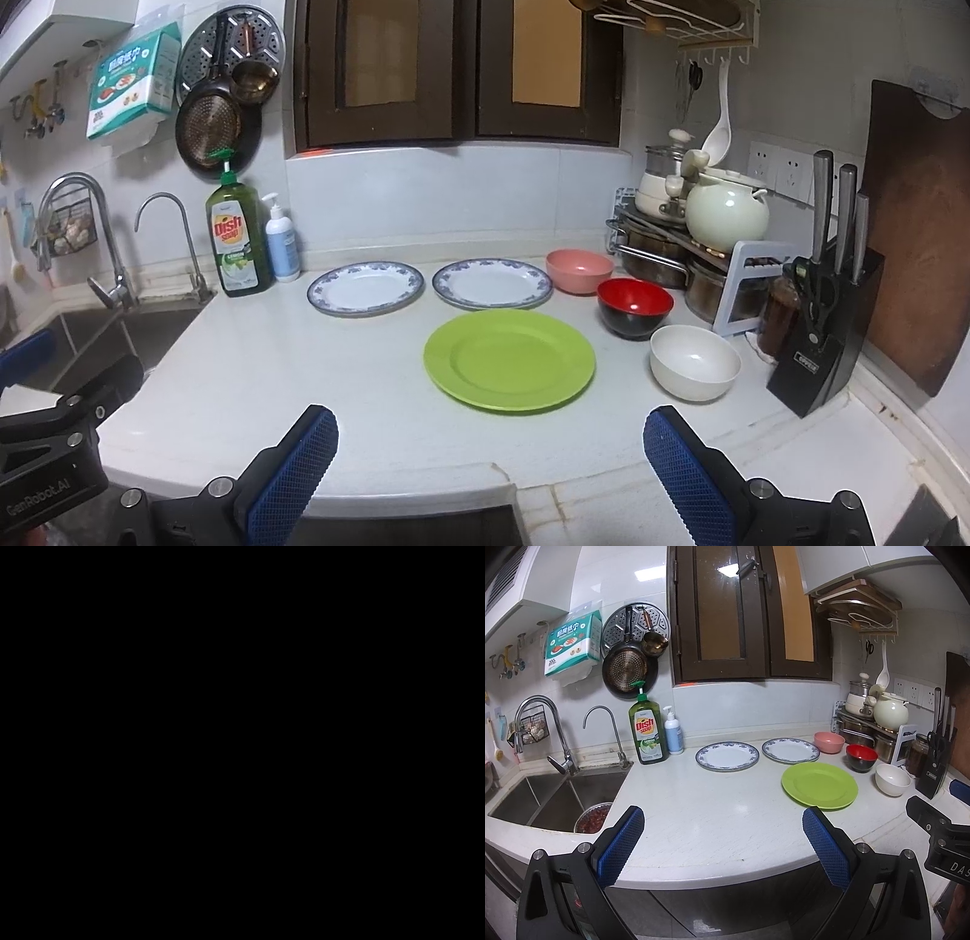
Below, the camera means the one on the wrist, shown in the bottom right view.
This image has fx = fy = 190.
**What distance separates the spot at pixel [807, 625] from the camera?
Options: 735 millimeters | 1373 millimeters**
735 millimeters

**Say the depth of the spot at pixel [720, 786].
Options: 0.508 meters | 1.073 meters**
0.508 meters

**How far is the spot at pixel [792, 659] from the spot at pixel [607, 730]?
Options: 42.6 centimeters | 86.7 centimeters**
86.7 centimeters

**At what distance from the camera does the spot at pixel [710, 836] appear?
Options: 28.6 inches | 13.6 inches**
13.6 inches

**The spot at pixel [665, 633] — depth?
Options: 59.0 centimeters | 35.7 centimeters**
59.0 centimeters

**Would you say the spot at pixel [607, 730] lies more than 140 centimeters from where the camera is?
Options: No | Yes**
No

